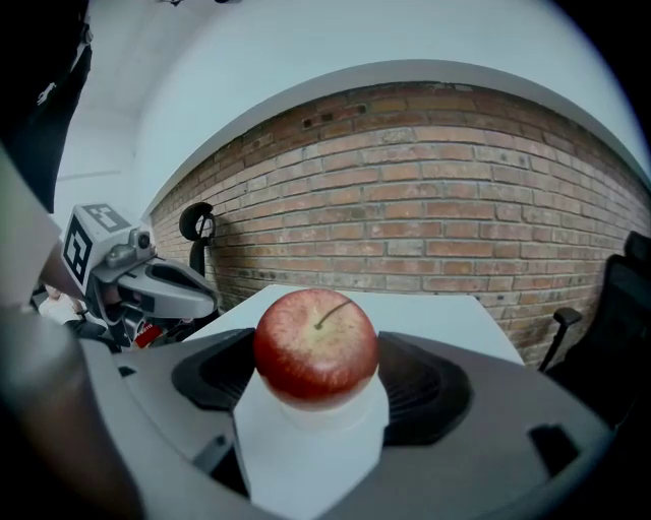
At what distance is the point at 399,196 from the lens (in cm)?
39.7

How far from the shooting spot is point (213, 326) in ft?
1.261

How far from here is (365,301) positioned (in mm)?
464

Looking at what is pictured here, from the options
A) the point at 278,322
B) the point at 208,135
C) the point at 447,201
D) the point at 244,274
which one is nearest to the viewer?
the point at 278,322

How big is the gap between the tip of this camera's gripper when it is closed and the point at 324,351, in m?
0.039

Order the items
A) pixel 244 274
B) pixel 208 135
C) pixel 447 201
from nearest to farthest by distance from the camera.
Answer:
pixel 447 201 < pixel 208 135 < pixel 244 274

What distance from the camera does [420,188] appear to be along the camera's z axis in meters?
0.368

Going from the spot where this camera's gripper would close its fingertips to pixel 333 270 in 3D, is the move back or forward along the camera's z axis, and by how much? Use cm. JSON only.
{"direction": "forward", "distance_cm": 43.4}

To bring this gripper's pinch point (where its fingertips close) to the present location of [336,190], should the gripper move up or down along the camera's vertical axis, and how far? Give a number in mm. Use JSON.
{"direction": "up", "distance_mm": 271}

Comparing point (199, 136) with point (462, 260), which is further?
point (199, 136)

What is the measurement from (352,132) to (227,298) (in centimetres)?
107.1

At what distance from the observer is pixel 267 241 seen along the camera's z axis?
621 millimetres

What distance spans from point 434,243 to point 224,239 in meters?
0.924

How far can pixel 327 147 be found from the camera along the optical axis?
0.432 m

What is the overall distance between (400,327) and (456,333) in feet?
0.429

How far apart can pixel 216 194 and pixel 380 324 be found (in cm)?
92.9

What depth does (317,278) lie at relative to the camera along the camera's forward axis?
0.574 m

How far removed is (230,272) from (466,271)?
1048mm

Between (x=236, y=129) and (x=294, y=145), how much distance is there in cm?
25.1

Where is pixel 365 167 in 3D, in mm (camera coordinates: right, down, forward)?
(126, -274, 409)

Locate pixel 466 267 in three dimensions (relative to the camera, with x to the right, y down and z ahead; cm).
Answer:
(43.4, 2.6, 36.7)

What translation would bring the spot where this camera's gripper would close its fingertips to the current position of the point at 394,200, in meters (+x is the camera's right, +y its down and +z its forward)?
(0.213, -0.223, 0.300)

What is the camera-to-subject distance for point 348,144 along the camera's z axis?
40.6 centimetres

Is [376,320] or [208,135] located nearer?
[376,320]

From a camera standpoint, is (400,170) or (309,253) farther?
(309,253)

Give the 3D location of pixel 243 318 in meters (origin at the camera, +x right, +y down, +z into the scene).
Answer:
(-0.247, 0.185, 0.430)

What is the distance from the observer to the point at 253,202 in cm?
59.7
